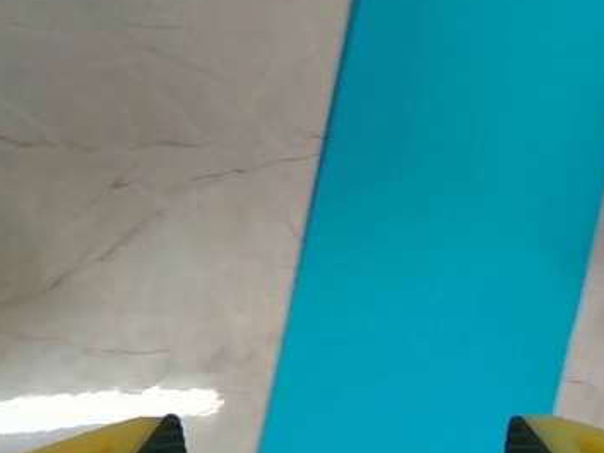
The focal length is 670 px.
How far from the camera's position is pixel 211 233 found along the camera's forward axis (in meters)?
0.12

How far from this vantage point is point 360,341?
15.4cm

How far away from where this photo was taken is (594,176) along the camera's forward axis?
0.19m

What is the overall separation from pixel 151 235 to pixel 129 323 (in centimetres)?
1.6

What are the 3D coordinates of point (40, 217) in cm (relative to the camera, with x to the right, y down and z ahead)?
(-4.1, -0.1, 10.6)

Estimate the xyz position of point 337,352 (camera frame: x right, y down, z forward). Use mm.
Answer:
(8, 28, 151)

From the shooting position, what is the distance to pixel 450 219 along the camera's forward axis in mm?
161

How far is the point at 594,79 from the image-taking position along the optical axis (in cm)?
18.1

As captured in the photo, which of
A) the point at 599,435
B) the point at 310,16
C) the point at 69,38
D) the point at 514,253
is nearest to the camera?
the point at 599,435

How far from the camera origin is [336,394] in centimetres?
15.3

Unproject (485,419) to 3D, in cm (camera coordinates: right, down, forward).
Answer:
(5.2, 5.5, 19.0)

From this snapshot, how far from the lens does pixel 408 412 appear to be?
0.557 ft

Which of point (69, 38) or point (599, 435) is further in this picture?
point (69, 38)

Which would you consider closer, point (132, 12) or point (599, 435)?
point (599, 435)

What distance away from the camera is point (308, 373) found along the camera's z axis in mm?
147

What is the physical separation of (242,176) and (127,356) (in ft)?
0.12

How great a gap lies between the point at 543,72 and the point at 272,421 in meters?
0.11

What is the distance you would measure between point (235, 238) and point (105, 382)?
3.4 centimetres

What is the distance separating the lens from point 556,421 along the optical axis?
0.08 meters

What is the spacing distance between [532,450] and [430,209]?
82mm

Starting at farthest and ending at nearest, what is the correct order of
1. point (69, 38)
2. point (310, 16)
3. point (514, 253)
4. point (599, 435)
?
1. point (514, 253)
2. point (310, 16)
3. point (69, 38)
4. point (599, 435)

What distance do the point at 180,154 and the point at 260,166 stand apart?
0.02 meters

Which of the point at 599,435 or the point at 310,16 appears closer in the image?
the point at 599,435
